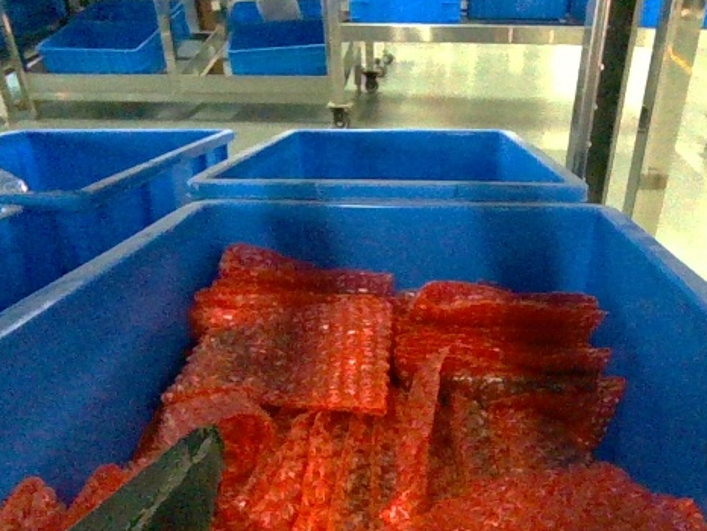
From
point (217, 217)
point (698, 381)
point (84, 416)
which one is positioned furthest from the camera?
point (217, 217)

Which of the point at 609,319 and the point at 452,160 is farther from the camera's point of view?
the point at 452,160

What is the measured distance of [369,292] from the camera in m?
0.470

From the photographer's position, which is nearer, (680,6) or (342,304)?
(342,304)

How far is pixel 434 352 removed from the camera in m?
0.392

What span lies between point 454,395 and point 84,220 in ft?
1.248

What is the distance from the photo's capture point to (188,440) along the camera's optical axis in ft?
0.306

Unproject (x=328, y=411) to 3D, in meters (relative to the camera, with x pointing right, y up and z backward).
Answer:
(-0.014, -0.085, -0.351)

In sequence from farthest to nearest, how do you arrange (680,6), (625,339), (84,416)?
(680,6)
(625,339)
(84,416)

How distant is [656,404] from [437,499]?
0.146 metres

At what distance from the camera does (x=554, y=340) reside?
16.19 inches

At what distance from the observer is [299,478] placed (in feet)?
0.960

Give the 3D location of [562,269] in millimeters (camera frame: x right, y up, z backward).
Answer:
(176, -3, -503)

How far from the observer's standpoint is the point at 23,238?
0.537m

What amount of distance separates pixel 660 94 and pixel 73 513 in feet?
2.372

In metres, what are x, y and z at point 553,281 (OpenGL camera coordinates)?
(0.170, -0.014, -0.508)

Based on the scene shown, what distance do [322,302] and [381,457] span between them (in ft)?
0.528

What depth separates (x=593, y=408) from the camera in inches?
15.26

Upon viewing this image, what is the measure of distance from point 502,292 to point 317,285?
0.141 m

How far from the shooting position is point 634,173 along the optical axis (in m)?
0.744

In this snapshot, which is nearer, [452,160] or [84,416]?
[84,416]

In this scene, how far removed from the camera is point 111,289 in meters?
0.363

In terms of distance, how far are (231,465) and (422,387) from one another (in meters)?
0.120
